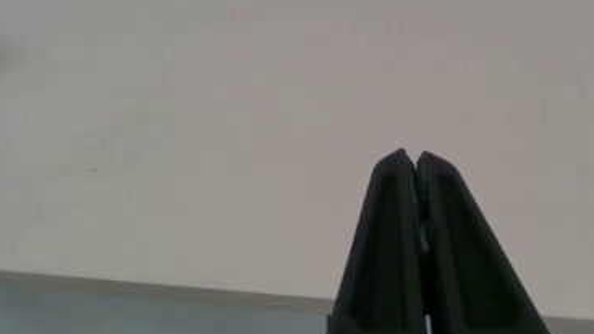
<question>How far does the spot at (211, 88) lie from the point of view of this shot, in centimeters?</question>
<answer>Roughly 47.3cm from the viewpoint.</answer>
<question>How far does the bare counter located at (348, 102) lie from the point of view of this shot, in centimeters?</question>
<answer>Roughly 44.9cm from the viewpoint.</answer>
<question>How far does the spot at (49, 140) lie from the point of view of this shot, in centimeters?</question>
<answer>Roughly 43.1cm from the viewpoint.</answer>
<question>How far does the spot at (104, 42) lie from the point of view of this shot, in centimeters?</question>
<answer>Roughly 54.0cm from the viewpoint.</answer>
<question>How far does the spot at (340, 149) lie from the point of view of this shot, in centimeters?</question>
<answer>Roughly 40.3cm from the viewpoint.</answer>
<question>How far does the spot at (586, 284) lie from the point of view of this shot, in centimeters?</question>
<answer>Roughly 30.3cm from the viewpoint.</answer>
